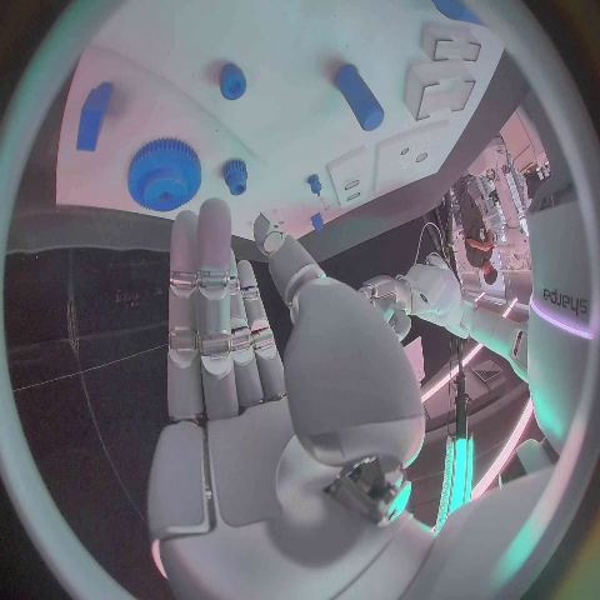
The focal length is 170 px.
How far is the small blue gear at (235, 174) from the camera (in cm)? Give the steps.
Actual size ≈ 2.8 cm
Endpoints: (235, 159), (235, 195)
Size in pixels = 195 − 159 = 36 px
Depth = focal length × actual size / size in pixels = 170 × 2.8 / 36 = 13.2 cm
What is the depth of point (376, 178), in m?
0.218
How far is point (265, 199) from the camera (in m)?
0.206
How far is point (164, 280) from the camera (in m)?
0.572
